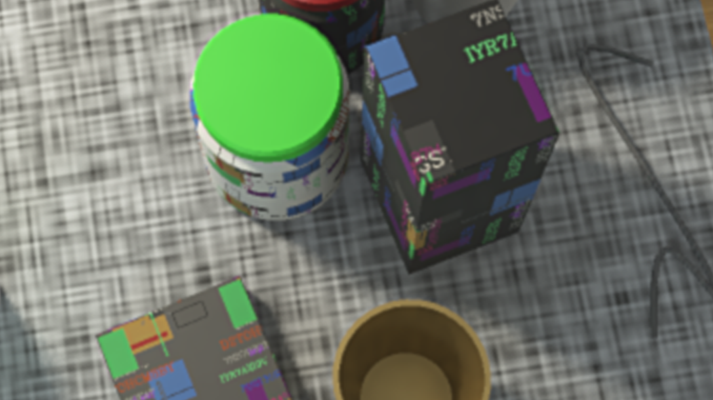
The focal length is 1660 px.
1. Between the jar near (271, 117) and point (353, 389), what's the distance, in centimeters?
Roughly 15.9 cm.
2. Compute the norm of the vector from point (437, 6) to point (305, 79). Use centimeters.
They're about 12.1 cm apart.
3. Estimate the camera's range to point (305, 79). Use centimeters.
About 83.1 cm.
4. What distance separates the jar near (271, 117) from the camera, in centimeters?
Around 82.6 cm.
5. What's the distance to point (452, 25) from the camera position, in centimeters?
Maybe 77.1 cm.
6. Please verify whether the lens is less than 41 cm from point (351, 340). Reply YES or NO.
NO.
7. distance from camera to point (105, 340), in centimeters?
About 89.1 cm from the camera.
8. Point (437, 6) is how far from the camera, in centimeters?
Looks like 91.8 cm.
